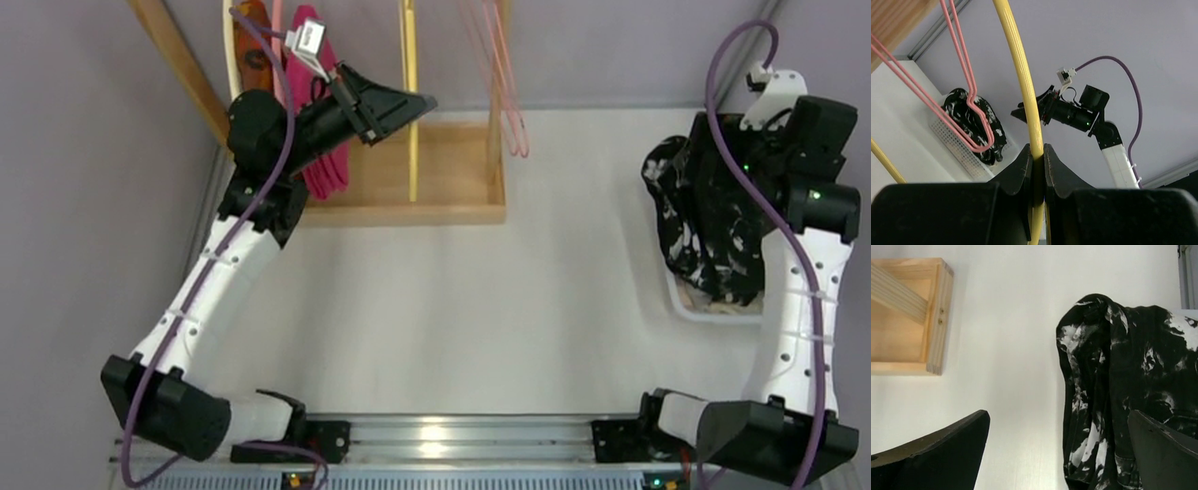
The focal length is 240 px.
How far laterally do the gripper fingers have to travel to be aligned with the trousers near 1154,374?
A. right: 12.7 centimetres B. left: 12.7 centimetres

A.

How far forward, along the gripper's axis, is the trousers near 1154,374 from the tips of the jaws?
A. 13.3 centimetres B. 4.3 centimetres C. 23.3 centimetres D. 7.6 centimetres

A.

